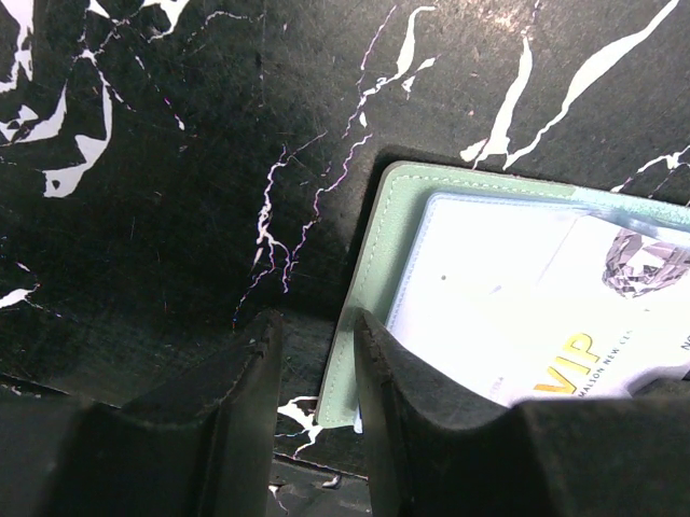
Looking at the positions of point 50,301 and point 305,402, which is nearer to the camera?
point 50,301

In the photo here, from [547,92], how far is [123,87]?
10.6cm

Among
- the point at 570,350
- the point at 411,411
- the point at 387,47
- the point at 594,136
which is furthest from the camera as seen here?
the point at 570,350

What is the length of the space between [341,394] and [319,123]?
3.92 inches

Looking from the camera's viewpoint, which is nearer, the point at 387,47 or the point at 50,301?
the point at 387,47

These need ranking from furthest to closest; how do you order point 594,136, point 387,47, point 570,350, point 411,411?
point 570,350, point 594,136, point 387,47, point 411,411

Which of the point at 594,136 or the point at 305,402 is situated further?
the point at 305,402

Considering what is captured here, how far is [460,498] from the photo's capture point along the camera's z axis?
0.156ft

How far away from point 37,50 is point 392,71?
8.1cm

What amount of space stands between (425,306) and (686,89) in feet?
0.30

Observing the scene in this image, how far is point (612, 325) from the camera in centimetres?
15.2

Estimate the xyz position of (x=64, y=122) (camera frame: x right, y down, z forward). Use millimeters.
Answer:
(-68, -33, 109)

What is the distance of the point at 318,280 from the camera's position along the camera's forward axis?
0.14 metres

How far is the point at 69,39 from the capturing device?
0.10 m

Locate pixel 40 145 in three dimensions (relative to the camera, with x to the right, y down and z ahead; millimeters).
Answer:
(-75, -28, 111)

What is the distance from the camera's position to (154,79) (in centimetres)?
10.7

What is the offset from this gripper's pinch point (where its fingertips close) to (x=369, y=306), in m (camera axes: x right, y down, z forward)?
(0.017, -0.004, 0.000)

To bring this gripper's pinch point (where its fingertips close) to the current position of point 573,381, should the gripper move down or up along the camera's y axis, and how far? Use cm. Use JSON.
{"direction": "down", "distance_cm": 2.3}

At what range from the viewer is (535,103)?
0.12m

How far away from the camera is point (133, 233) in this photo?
0.415ft

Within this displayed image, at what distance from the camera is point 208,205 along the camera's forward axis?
0.411 ft

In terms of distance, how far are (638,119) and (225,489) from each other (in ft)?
0.45

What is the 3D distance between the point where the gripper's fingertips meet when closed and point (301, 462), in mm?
80

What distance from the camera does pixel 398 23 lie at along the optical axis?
0.11m

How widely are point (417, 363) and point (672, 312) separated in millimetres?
98

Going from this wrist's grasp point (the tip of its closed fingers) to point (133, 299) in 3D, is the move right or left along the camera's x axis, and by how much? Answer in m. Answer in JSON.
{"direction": "left", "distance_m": 0.055}

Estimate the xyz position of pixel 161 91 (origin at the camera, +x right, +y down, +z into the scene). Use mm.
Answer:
(-44, -40, 109)
